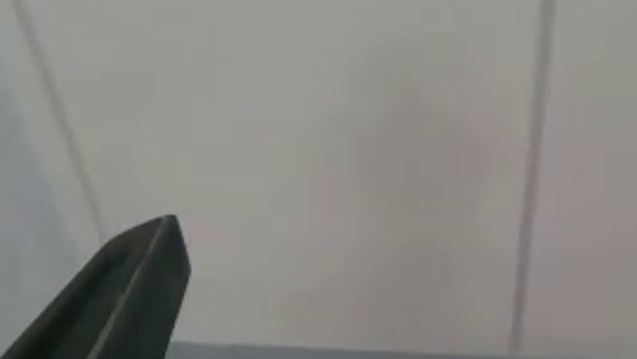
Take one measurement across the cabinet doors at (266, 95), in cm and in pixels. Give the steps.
True size: about 38.3 cm
Edges: (64, 95), (532, 95)
Size in pixels = 532 - 64 = 468 px
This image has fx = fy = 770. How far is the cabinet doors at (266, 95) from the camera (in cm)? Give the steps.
Distance = focal length * true size / size in pixels = 770 * 38.3 / 468 = 63.0 cm
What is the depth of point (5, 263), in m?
0.639
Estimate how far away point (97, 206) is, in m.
0.703
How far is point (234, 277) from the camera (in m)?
0.753
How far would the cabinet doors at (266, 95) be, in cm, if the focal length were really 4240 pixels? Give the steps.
Distance = focal length * true size / size in pixels = 4240 * 38.3 / 468 = 347.0 cm
